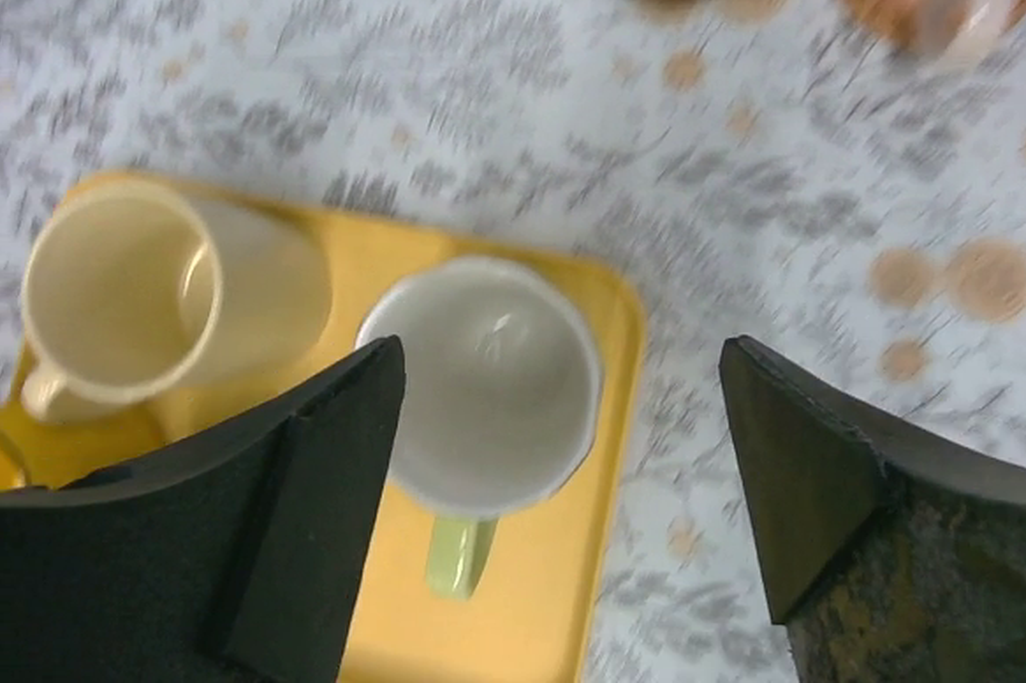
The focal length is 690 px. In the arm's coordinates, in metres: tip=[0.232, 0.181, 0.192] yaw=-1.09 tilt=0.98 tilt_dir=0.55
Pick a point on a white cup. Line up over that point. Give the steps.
White cup: at (498, 418)
Where the gripper would land: (588, 349)
Gap right in the image: about -0.047 m
Gap up in the image: about -0.032 m
Image right, in the arm's axes = (cos(yaw), sin(yaw)) = (cos(-1.09), sin(-1.09)) = (0.462, -0.887)
Image up, in the arm's axes = (-sin(yaw), cos(yaw)) = (0.887, 0.462)
Move = gap right * image right + gap up * image up = -0.047 * (0.462, -0.887) + (-0.032) * (0.887, 0.462) = (-0.050, 0.027) m
Goal = tip + move = (0.232, 0.181) + (-0.050, 0.027) = (0.182, 0.208) m
Distance to move = sqrt((-0.050)^2 + 0.027^2) = 0.057 m
Lined up to begin with (within 0.02 m)? 0.057 >= 0.02, so no
